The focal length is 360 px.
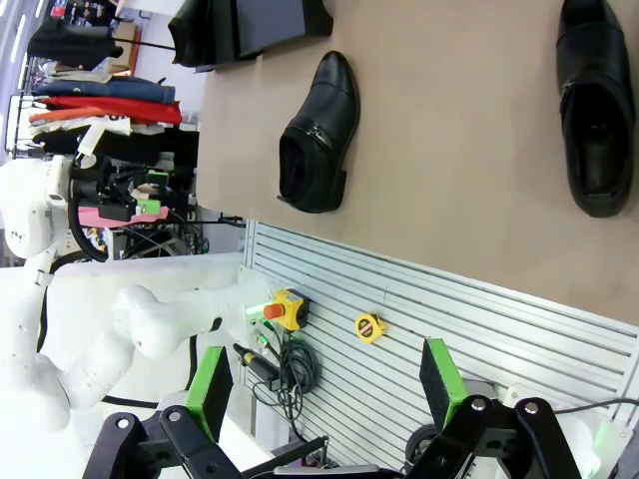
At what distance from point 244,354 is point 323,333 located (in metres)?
0.350

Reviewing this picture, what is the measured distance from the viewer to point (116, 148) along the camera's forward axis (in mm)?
1502

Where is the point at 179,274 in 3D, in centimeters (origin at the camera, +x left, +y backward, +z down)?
(78.1, -190.0, 16.5)

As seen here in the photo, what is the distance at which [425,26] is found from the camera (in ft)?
1.473

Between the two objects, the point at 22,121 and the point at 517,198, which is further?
the point at 22,121

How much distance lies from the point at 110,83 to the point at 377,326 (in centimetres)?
160.5

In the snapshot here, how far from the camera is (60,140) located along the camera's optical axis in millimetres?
1342

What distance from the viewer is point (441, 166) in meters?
0.461

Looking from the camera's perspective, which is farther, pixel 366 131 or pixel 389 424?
pixel 389 424

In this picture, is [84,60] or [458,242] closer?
[458,242]

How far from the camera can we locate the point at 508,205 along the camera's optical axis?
0.398m

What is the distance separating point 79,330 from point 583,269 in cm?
196.2

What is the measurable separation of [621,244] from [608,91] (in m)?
0.170

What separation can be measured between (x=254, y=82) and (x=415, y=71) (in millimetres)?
428

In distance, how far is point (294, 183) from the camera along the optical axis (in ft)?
1.846

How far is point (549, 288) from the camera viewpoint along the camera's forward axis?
0.364 m

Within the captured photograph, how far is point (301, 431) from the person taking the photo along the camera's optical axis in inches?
37.20

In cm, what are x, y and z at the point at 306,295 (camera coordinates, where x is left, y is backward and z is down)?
(3.7, -89.2, 12.6)

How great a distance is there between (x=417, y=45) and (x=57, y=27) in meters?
1.851

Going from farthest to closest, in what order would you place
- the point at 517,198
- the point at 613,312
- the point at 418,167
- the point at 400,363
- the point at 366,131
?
1. the point at 400,363
2. the point at 366,131
3. the point at 418,167
4. the point at 517,198
5. the point at 613,312

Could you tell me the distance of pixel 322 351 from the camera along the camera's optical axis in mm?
859

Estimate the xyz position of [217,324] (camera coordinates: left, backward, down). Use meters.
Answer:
(0.261, -0.876, 0.201)

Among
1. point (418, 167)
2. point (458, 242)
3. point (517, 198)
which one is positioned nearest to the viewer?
point (517, 198)
